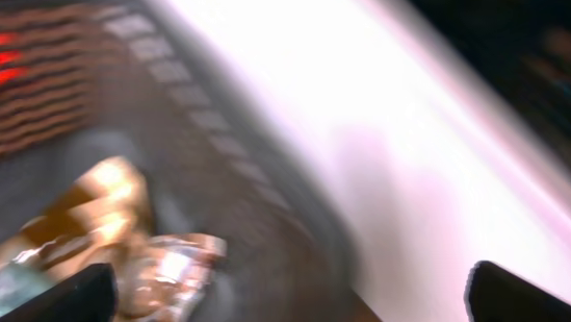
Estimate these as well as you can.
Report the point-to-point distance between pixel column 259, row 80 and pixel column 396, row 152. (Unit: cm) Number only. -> 21.7
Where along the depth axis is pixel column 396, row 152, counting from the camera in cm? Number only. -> 41.2
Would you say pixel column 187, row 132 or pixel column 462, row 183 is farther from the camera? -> pixel column 187, row 132
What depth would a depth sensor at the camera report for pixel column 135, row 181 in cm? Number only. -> 48.8
